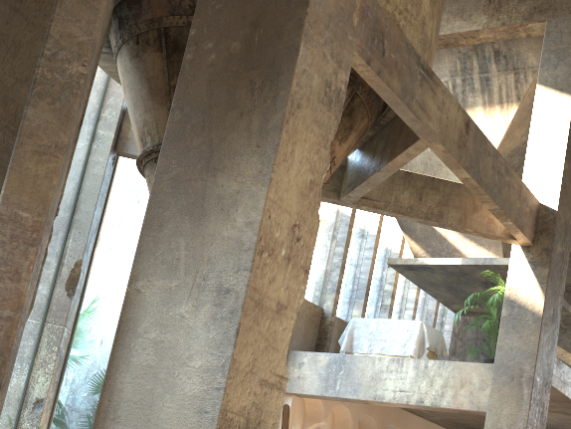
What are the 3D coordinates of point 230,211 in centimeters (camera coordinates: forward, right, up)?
(601, -37, 1)

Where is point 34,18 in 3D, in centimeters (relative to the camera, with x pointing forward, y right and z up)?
(886, -234, 181)

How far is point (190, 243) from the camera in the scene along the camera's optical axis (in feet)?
20.0

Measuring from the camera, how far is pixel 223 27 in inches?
266

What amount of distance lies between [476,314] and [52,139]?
13123mm

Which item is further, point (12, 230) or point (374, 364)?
point (374, 364)

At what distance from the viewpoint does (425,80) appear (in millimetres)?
9575

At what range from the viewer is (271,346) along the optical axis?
5828mm

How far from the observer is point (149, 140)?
9.73m

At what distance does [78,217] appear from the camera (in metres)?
11.8

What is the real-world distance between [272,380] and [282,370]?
0.12m

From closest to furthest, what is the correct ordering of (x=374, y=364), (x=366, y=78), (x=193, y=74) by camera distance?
(x=193, y=74) < (x=366, y=78) < (x=374, y=364)

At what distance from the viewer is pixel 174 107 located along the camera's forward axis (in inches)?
265

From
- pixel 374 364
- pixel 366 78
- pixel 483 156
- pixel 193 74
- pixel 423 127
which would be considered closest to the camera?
pixel 193 74

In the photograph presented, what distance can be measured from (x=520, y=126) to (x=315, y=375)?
5.41 meters

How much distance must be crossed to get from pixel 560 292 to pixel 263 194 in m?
7.64

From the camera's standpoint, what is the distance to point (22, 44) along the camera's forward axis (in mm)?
8734

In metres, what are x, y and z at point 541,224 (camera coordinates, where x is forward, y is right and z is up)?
(12.22, 3.62, -0.12)

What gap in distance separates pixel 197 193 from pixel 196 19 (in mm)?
1494

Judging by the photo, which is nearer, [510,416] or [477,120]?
[510,416]

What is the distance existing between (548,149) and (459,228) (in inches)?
72.9

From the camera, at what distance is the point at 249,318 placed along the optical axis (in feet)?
18.6

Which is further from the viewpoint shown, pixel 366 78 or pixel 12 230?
pixel 366 78
